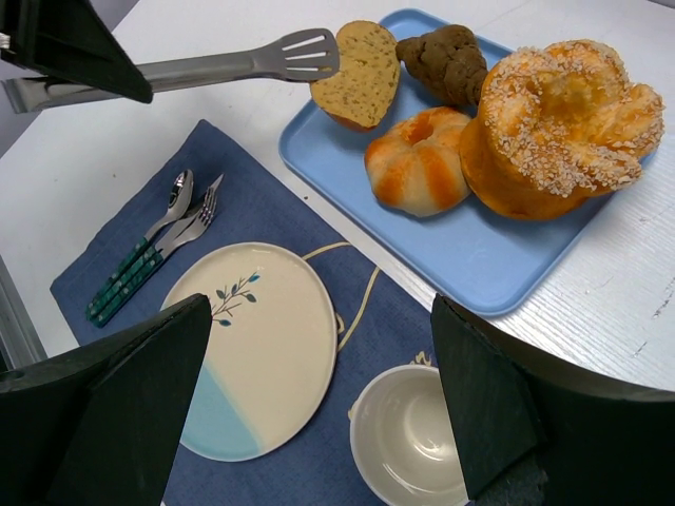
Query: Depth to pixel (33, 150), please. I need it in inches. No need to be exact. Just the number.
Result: 26
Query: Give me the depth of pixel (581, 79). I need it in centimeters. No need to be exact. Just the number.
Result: 27
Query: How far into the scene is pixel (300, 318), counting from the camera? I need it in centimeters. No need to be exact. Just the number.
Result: 39
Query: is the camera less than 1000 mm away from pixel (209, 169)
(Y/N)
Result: Y
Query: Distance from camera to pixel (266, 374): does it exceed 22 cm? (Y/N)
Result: Y
